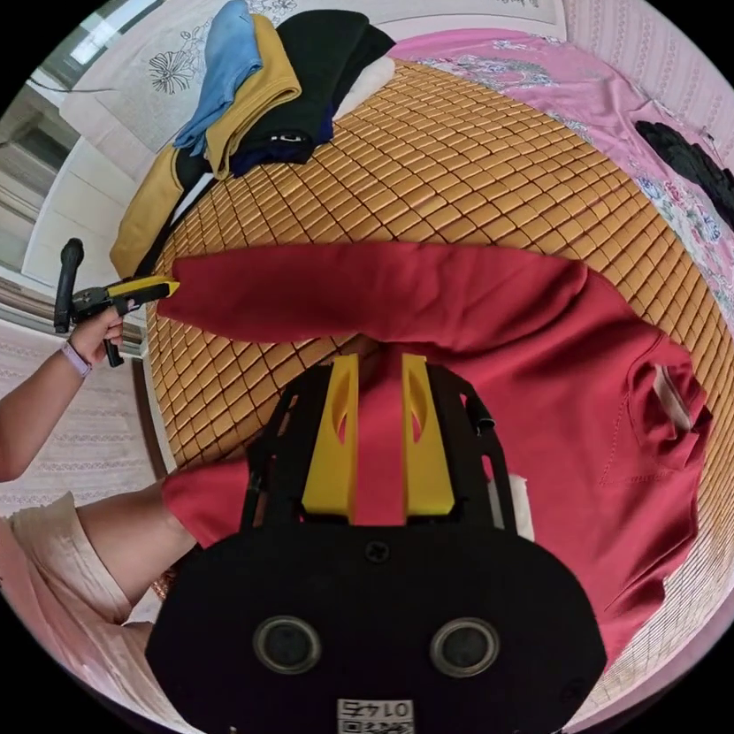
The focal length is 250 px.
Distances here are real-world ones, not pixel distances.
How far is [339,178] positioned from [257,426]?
0.379 meters

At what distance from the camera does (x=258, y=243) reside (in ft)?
1.115

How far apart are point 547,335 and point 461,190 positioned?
0.710 feet

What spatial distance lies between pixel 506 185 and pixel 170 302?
0.566m

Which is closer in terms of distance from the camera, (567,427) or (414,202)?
(567,427)

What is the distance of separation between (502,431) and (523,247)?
0.205 meters

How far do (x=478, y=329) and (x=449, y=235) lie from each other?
0.398 feet

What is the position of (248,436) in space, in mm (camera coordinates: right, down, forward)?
(-150, 88, 288)

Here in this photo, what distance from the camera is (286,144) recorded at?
0.313 meters

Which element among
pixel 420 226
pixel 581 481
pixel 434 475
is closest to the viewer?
pixel 434 475

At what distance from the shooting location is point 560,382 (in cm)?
18.8

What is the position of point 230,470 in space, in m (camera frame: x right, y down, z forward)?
(-0.175, 0.131, 0.275)

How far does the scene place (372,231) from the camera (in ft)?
0.936

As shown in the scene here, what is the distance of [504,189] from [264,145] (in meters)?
0.402

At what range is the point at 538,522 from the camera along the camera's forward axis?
0.593 ft

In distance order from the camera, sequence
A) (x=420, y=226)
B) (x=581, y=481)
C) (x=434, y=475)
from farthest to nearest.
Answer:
(x=420, y=226) → (x=581, y=481) → (x=434, y=475)

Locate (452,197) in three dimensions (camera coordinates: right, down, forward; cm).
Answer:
(10.8, -21.6, 26.1)

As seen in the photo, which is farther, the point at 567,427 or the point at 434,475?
the point at 567,427

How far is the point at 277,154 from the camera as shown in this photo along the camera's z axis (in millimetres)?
331

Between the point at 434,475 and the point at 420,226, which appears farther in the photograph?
the point at 420,226

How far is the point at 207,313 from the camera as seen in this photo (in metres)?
0.326

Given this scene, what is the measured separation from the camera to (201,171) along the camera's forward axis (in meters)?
0.364

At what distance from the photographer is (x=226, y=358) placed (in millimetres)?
316
